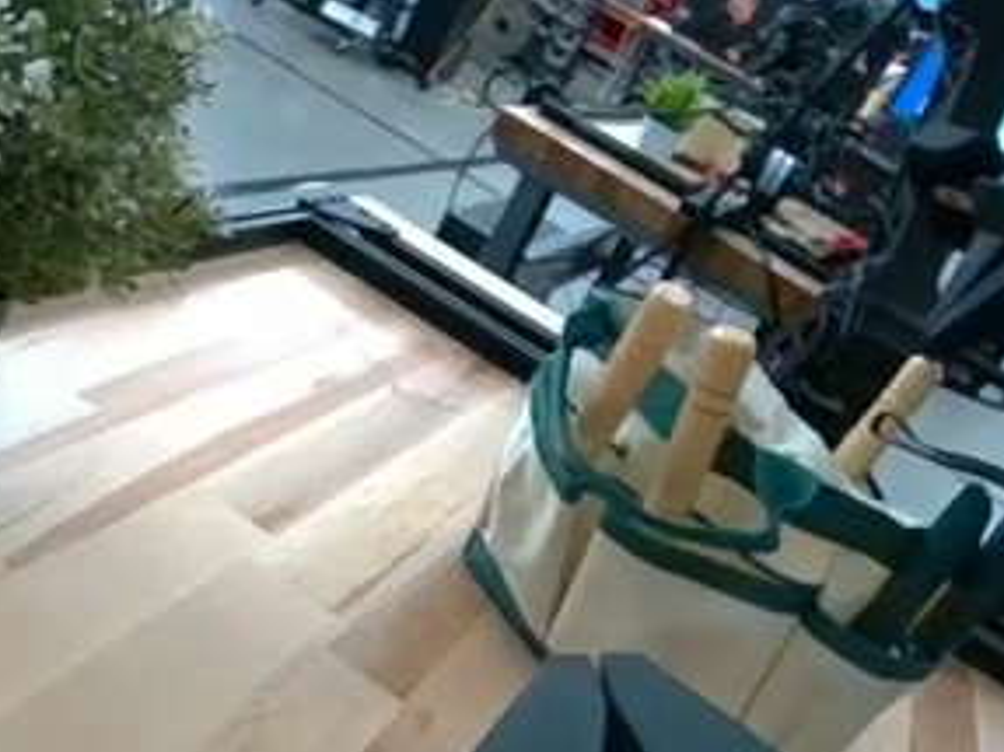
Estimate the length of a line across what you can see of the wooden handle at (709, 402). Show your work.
True size ≈ 7.2 cm
Endpoints: (672, 515), (734, 329)
Size in the image = √((734 - 672)² + (515 - 329)²) = 196 px
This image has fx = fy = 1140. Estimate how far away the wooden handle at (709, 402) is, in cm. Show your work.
Distance = focal length × true size / size in the image = 1140 × 7.2 / 196 = 41.9 cm
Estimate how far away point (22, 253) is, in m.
0.339
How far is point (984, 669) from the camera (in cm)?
75.1
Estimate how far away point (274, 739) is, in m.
0.394
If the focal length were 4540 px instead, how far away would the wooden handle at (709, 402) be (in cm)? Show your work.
Distance = focal length × true size / size in the image = 4540 × 7.2 / 196 = 166.8 cm
